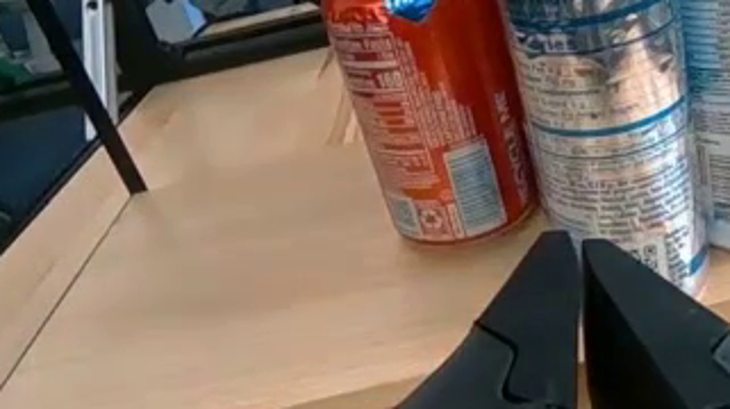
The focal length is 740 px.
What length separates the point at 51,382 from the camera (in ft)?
1.060

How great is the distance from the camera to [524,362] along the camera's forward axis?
67 millimetres

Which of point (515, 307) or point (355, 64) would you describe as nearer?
point (515, 307)

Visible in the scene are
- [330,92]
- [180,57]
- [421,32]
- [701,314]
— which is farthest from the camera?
[180,57]

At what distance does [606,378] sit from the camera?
8.4 centimetres

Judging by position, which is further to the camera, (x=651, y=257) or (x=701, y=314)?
(x=651, y=257)

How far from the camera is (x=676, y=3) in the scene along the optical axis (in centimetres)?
19.6

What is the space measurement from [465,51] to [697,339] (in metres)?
0.203

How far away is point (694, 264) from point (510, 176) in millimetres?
81

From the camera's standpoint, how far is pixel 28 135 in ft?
2.751

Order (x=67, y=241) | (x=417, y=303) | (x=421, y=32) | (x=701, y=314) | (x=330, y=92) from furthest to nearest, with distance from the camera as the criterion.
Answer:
(x=330, y=92)
(x=67, y=241)
(x=417, y=303)
(x=421, y=32)
(x=701, y=314)

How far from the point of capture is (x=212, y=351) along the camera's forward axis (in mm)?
308

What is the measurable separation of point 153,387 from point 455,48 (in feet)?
0.551

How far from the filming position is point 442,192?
0.935ft

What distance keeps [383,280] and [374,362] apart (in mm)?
46

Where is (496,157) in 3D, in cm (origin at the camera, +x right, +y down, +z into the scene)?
(5.1, -1.8, 28.0)

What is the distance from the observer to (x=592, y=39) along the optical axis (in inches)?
7.49

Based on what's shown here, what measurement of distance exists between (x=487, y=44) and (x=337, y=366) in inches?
5.03

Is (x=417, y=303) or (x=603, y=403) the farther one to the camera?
(x=417, y=303)

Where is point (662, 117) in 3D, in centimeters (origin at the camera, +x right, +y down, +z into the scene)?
(8.7, -2.5, 20.3)

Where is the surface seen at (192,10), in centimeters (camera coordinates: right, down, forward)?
(-68.5, -79.9, 314.8)

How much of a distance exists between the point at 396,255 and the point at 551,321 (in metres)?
0.248

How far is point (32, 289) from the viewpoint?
498mm
